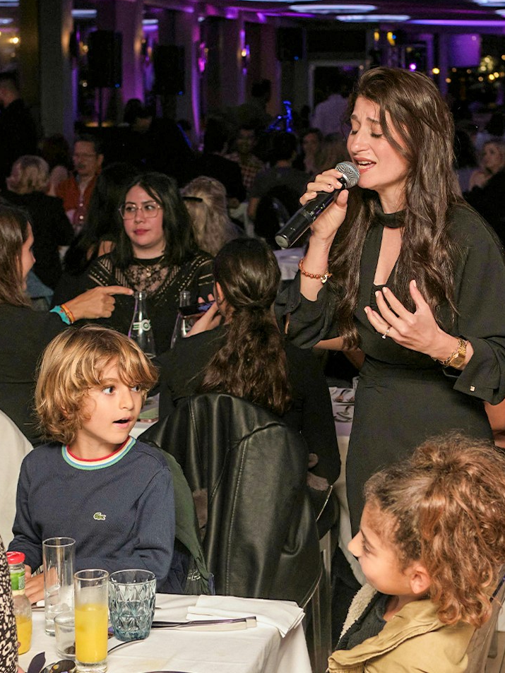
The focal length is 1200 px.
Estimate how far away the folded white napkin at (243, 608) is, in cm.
213.1
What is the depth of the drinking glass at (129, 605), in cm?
195.6
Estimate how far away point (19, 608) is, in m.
1.948
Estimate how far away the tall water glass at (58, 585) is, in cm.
202.9
